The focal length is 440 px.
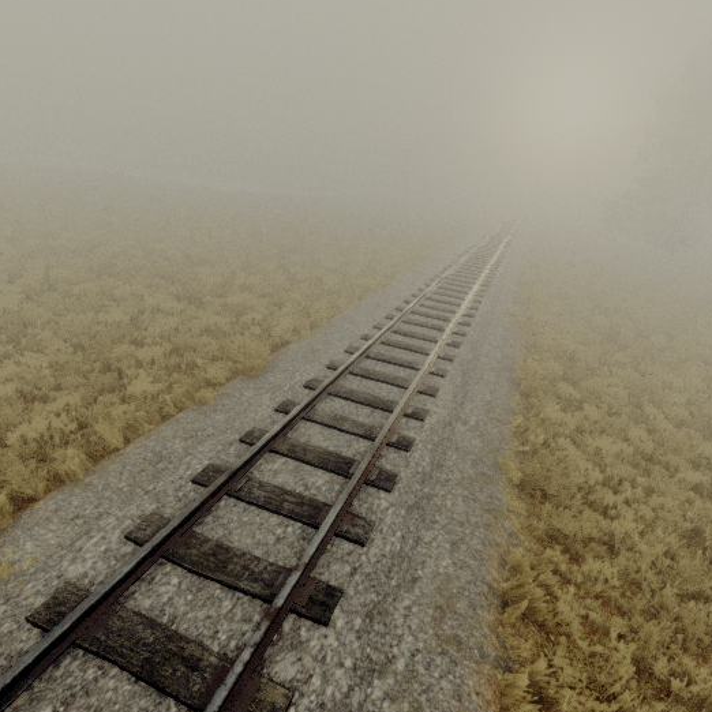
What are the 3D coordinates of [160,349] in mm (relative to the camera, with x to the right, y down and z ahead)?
(-4473, -138, 10137)

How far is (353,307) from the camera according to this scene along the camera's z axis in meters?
14.8

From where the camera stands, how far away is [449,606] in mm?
4761

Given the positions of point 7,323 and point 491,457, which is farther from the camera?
point 7,323

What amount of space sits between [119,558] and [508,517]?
16.8 ft

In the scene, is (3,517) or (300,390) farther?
(300,390)

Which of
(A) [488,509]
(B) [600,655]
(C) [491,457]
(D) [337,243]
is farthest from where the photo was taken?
(D) [337,243]

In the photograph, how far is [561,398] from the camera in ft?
35.7

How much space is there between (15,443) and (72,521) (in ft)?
7.62

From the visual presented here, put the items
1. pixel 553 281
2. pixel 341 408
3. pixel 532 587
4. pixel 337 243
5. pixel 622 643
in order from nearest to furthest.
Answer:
pixel 622 643 < pixel 532 587 < pixel 341 408 < pixel 553 281 < pixel 337 243

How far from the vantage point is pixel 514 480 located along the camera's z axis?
23.7 feet

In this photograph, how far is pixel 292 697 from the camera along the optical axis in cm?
363

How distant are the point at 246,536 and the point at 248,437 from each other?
6.49 feet

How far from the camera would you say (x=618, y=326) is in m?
17.7

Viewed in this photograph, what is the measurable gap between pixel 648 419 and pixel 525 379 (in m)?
2.82

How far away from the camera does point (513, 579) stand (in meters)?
5.22

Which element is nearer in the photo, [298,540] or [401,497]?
[298,540]

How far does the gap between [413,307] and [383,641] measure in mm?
11393

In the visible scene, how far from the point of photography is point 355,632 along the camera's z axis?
4.25 meters

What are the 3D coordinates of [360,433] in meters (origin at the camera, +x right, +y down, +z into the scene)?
(0.09, 1.30, 7.36)

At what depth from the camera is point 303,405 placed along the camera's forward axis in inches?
300

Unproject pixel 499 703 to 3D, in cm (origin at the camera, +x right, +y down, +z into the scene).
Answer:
(139, 334, 411)
